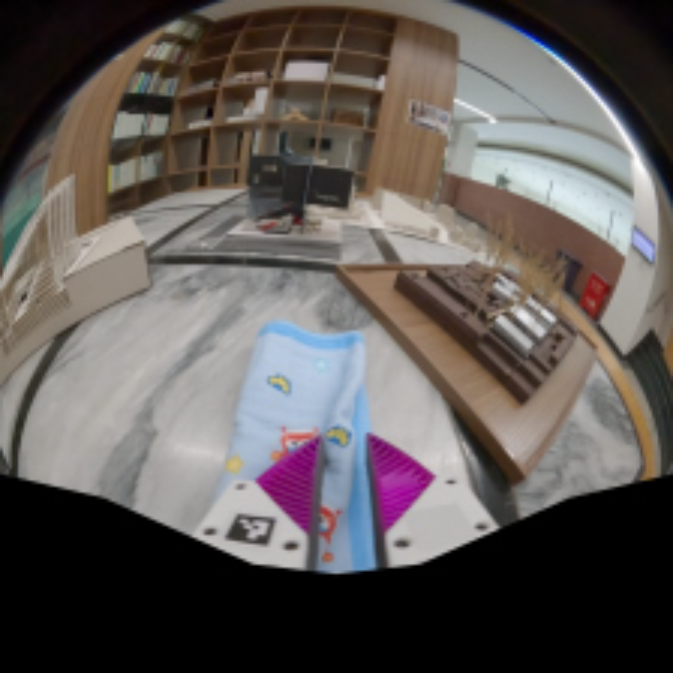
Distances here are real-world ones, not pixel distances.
dist the spot at (407, 145) to the spot at (362, 542)? Reply in plain English.
274.3 cm or so.

Tell me the distance between the camera and the spot at (208, 181). Reply in plain English.
It's about 221.7 cm away.

How far is the spot at (238, 425) away from the spot at (160, 190)? Reply in plain English.
Close to 309.6 cm.

I'm trying to tell which is farther from the camera, the spot at (250, 238) or the spot at (136, 235). Reply in plain English.
The spot at (250, 238) is the farther one.

Depth reading at the spot at (407, 145)? Reply in plain English.
Somewhere near 194.9 cm.

